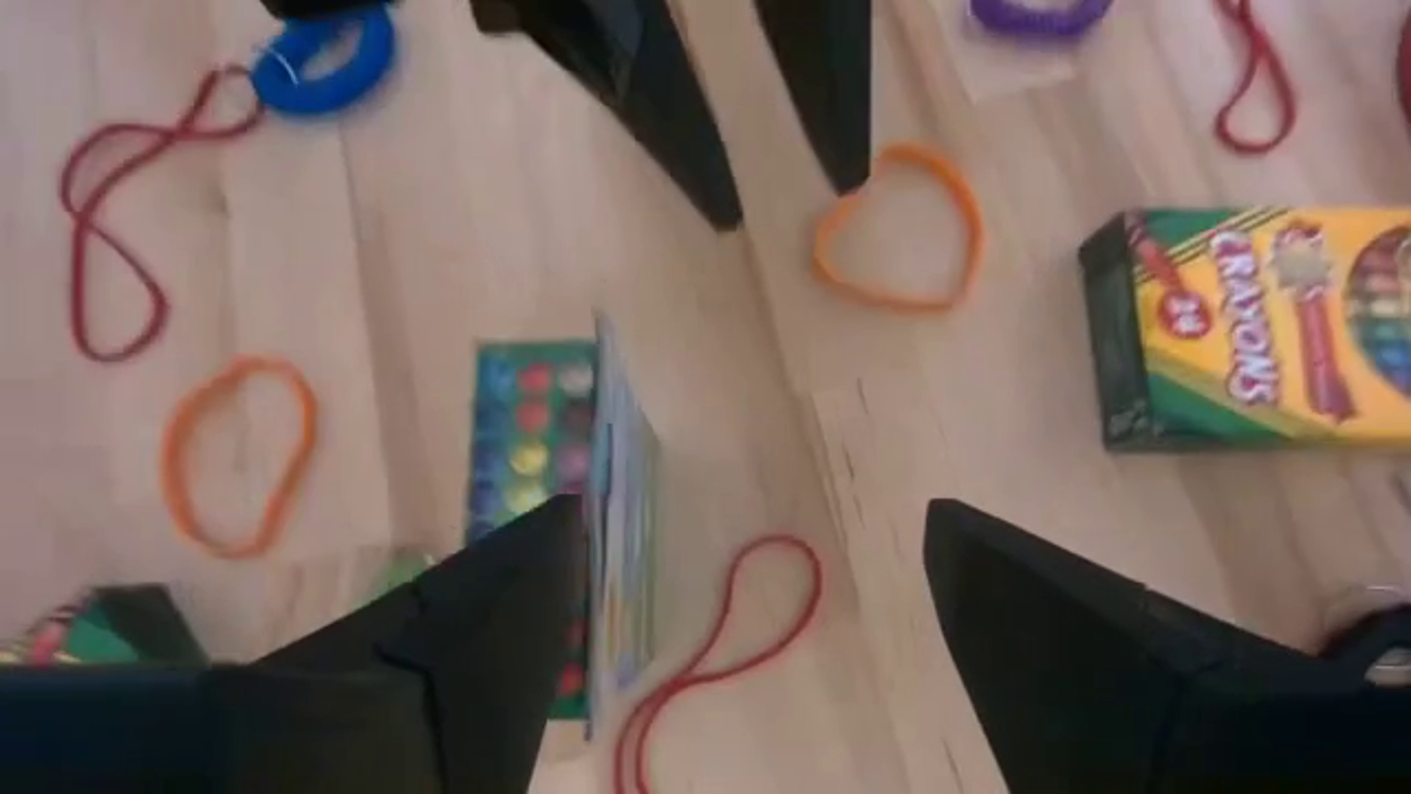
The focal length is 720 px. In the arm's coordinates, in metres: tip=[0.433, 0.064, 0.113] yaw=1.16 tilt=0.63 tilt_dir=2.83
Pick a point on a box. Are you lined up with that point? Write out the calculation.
Box: pixel (1246, 298)
Where the gripper would land if lowered straight down: (760, 560)
Offset right in the image ≈ 0.145 m
Offset up in the image ≈ 0.074 m
Image right, in the arm's axes = (cos(yaw), sin(yaw)) = (cos(1.16), sin(1.16)) = (0.399, 0.917)
Image up, in the arm's axes = (-sin(yaw), cos(yaw)) = (-0.917, 0.399)
Move = offset right * image right + offset up * image up = 0.145 * (0.399, 0.917) + 0.074 * (-0.917, 0.399) = (-0.010, 0.162) m
New position = tip + move = (0.433, 0.064) + (-0.010, 0.162) = (0.423, 0.226) m
Distance to move = sqrt((-0.010)^2 + 0.162^2) = 0.162 m
Lined up (within 0.02 m)? 0.162 >= 0.02, so no
